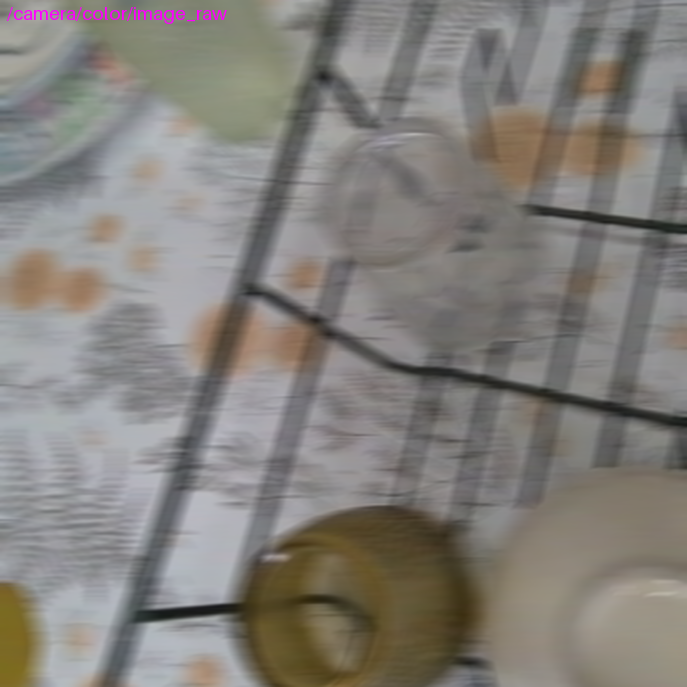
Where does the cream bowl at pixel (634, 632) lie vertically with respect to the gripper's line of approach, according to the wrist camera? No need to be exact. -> down by 0.08 meters
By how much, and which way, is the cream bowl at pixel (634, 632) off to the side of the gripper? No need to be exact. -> right by 0.07 meters
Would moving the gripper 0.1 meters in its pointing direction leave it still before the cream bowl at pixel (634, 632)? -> no
